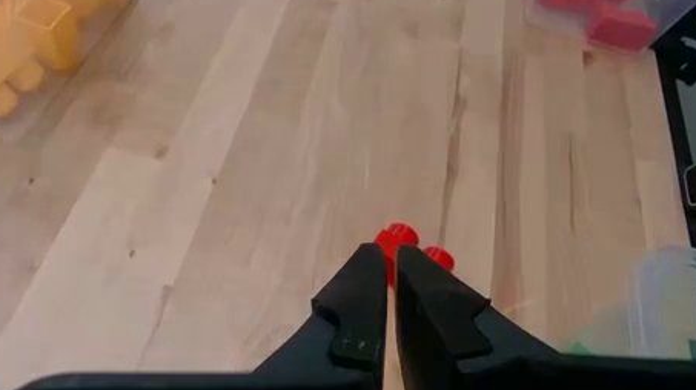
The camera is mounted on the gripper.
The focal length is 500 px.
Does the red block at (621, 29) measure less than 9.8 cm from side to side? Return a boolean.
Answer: True
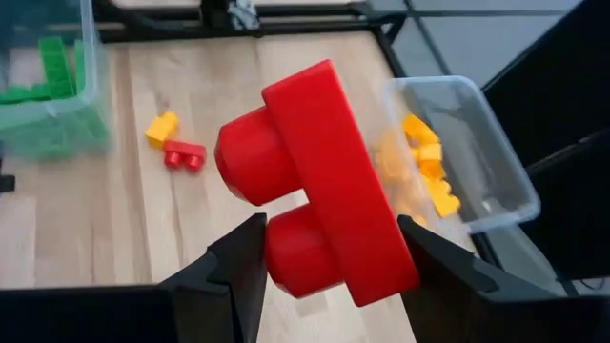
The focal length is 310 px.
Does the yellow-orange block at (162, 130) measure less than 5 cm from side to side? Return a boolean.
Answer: True
